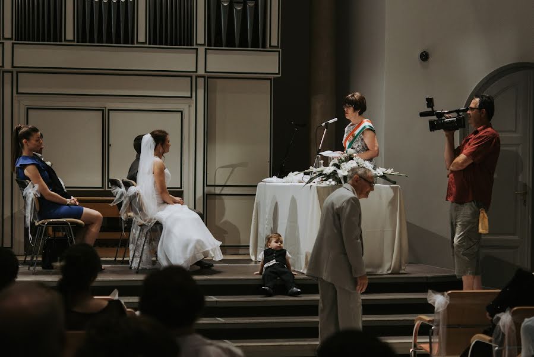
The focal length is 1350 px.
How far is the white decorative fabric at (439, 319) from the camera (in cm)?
796.9
